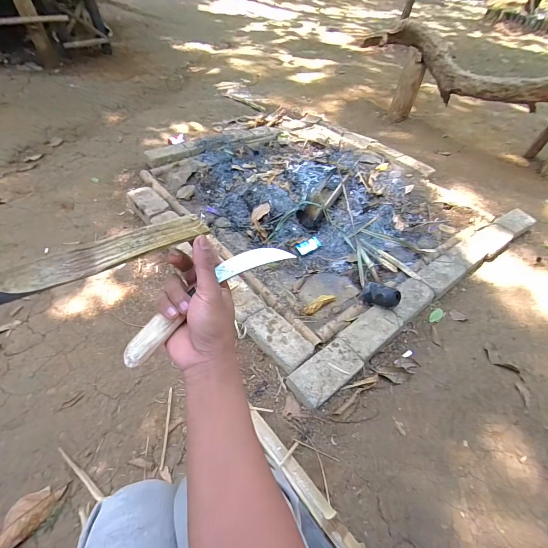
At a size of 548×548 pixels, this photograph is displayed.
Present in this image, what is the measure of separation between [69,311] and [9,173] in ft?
3.78

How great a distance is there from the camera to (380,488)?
0.74 metres

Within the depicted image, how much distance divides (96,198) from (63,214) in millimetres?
159

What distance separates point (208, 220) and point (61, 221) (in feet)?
2.09

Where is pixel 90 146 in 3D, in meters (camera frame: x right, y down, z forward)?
(-1.101, -0.767, 1.902)

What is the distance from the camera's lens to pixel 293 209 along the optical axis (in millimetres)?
1445

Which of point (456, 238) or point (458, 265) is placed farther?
point (456, 238)

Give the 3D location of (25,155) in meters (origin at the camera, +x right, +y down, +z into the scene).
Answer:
(-1.419, -0.679, 1.807)

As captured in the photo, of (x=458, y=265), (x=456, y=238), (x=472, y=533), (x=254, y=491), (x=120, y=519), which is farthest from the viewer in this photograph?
(x=456, y=238)

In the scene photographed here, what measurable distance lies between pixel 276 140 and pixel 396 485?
180.0cm

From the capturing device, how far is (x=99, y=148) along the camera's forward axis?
73.63 inches

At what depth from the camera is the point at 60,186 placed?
1567 millimetres

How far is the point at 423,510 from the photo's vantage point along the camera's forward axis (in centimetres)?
71.9

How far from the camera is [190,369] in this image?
0.32 metres

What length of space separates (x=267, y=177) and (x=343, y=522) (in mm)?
1429

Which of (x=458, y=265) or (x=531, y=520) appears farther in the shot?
(x=458, y=265)

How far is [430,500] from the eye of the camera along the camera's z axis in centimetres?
73.6

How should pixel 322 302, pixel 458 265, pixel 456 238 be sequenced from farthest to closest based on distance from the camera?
1. pixel 456 238
2. pixel 458 265
3. pixel 322 302

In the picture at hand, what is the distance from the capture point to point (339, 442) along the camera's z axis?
31.28 inches

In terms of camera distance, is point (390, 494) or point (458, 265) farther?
point (458, 265)

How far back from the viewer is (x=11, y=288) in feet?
0.82

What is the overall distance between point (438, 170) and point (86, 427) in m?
2.19

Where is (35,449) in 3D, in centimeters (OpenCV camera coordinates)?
(-58.2, 42.9, 77.2)
